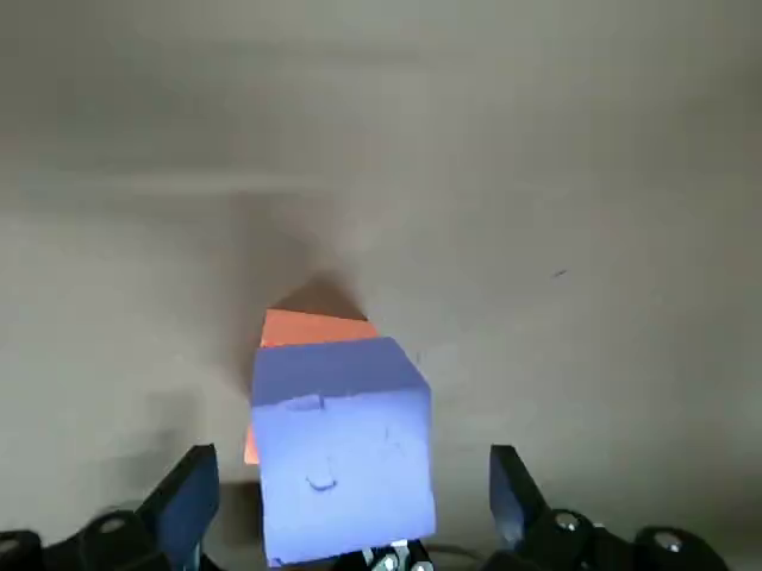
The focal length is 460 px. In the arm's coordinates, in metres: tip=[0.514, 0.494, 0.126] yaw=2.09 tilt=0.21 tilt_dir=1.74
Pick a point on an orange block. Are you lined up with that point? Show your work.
Orange block: at (287, 327)
Where the gripper would land: (357, 448)
Gap right in the image: about -0.022 m
Gap up in the image: about 0.016 m
Image right, in the arm's axes = (cos(yaw), sin(yaw)) = (cos(2.09), sin(2.09)) = (-0.496, 0.868)
Image up, in the arm's axes = (-sin(yaw), cos(yaw)) = (-0.868, -0.496)
Move = gap right * image right + gap up * image up = -0.022 * (-0.496, 0.868) + 0.016 * (-0.868, -0.496) = (-0.003, -0.027) m
Goal = tip + move = (0.514, 0.494) + (-0.003, -0.027) = (0.511, 0.467) m
Distance to move = sqrt((-0.003)^2 + (-0.027)^2) = 0.027 m
Lined up (within 0.02 m)? 0.027 >= 0.02, so no
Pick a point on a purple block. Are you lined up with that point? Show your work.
Purple block: at (342, 409)
Where the gripper would land: (357, 448)
Gap right in the image: about -0.005 m
Gap up in the image: about 0.019 m
Image right, in the arm's axes = (cos(yaw), sin(yaw)) = (cos(2.09), sin(2.09)) = (-0.496, 0.868)
Image up, in the arm's axes = (-sin(yaw), cos(yaw)) = (-0.868, -0.496)
Move = gap right * image right + gap up * image up = -0.005 * (-0.496, 0.868) + 0.019 * (-0.868, -0.496) = (-0.014, -0.014) m
Goal = tip + move = (0.514, 0.494) + (-0.014, -0.014) = (0.500, 0.480) m
Distance to move = sqrt((-0.014)^2 + (-0.014)^2) = 0.01980 m
Lined up (within 0.02 m)? 0.01980 < 0.02, so yes
